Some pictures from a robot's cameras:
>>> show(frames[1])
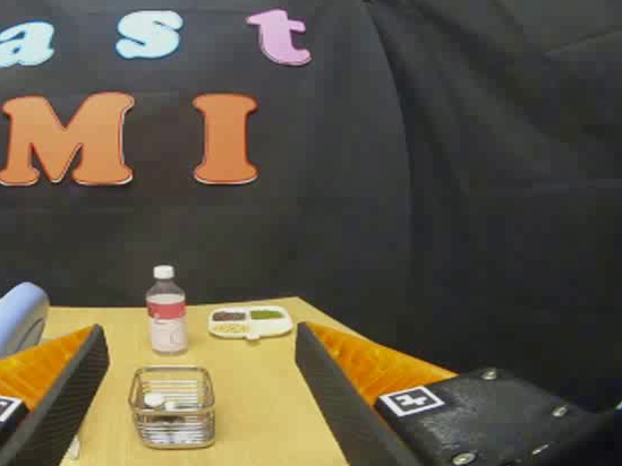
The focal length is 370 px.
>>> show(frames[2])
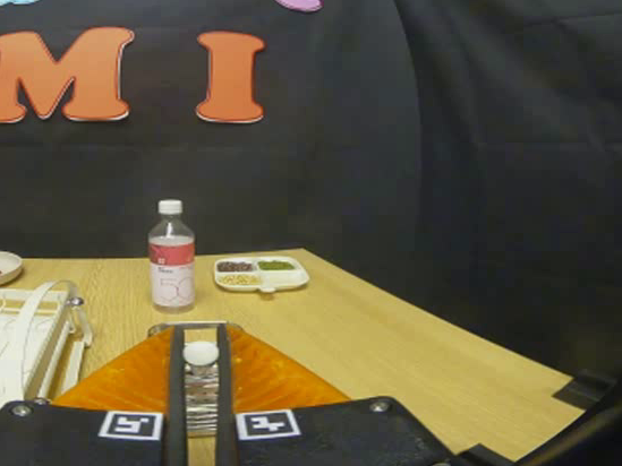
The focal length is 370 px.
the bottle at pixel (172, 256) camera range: 17 in
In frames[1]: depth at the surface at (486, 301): 33 in
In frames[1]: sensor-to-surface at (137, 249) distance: 30 in
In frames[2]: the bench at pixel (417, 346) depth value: 17 in
